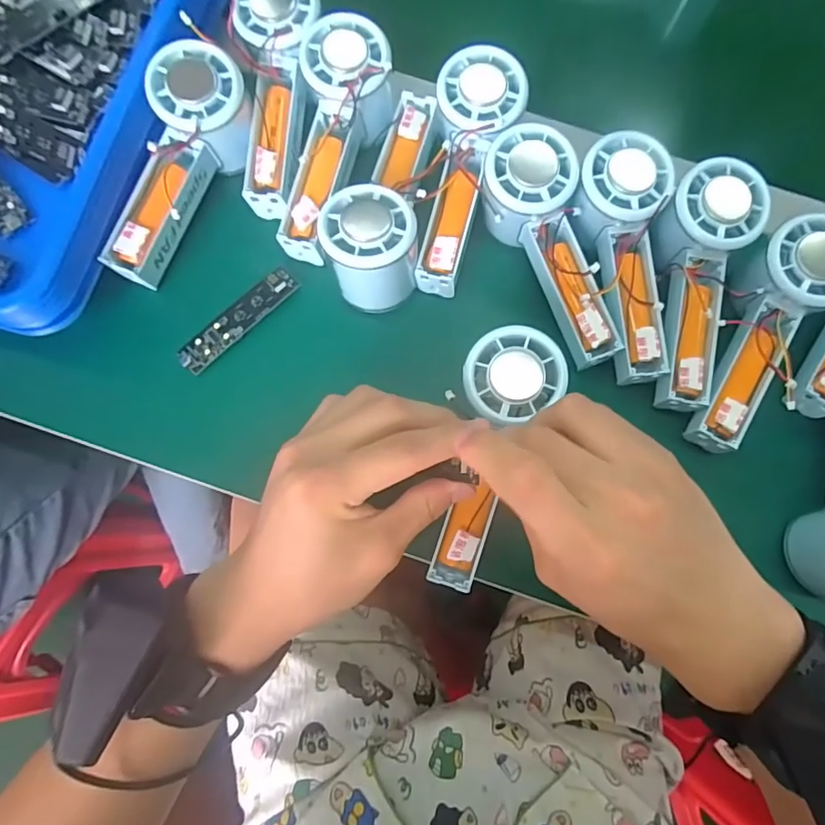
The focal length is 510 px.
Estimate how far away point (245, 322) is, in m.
0.341
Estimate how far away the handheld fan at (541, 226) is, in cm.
33.7
